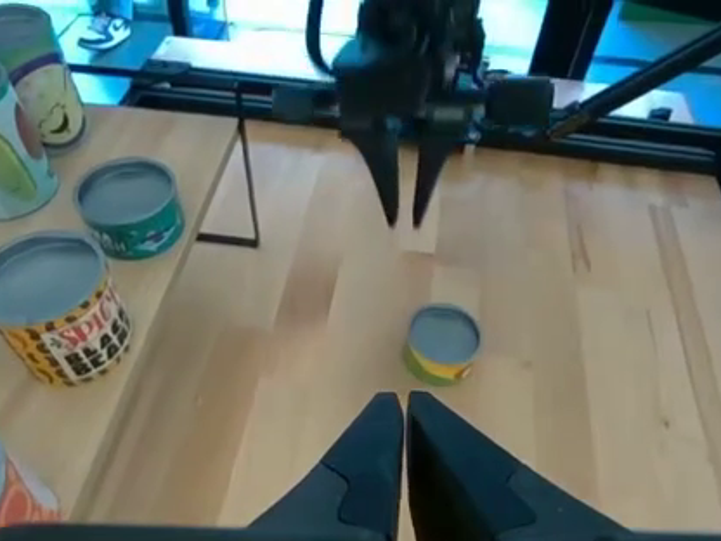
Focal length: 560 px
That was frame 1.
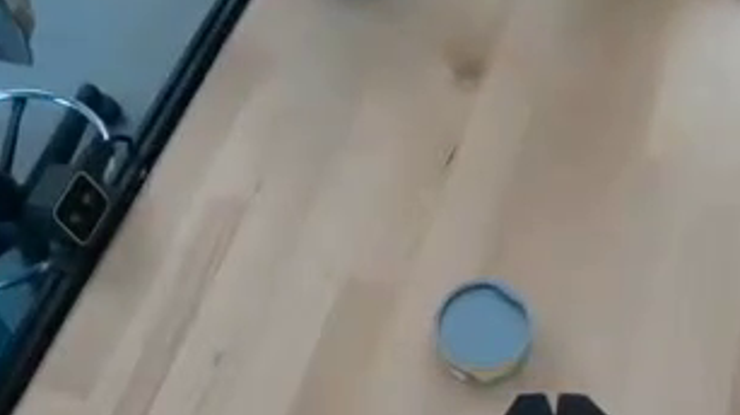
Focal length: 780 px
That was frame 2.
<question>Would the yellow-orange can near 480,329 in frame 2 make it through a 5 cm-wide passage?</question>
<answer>no</answer>
